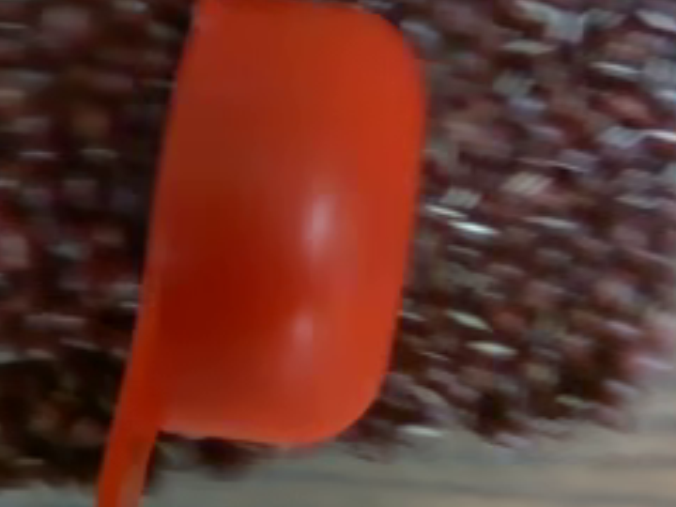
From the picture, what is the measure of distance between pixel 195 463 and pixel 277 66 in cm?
9.7

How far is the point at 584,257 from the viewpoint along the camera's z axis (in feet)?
0.570

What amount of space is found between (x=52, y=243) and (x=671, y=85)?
0.340 feet

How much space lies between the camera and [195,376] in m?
0.114

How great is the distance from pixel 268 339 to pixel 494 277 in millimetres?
69

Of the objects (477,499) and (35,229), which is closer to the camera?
(35,229)

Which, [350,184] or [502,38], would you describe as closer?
[350,184]

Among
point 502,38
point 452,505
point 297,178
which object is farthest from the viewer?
point 452,505

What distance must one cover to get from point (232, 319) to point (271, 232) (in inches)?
0.47

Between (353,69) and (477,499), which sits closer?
(353,69)

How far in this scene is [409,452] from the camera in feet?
0.657

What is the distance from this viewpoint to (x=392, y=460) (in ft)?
0.654

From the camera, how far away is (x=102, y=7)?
0.136 metres

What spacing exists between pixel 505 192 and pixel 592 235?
17mm

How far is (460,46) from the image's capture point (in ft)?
0.520

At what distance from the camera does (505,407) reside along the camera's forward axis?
6.79 inches

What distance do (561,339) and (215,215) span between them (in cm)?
8.3

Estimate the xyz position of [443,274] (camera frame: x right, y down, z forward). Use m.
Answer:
(0.018, 0.004, 0.171)

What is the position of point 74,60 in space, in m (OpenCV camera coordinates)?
(-0.040, -0.030, 0.135)

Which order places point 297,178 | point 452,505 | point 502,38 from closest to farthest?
point 297,178 → point 502,38 → point 452,505

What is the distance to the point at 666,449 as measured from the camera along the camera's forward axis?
0.715 ft

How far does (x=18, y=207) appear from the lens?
0.135m

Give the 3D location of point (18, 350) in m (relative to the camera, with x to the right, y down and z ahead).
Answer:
(-0.051, 0.015, 0.139)
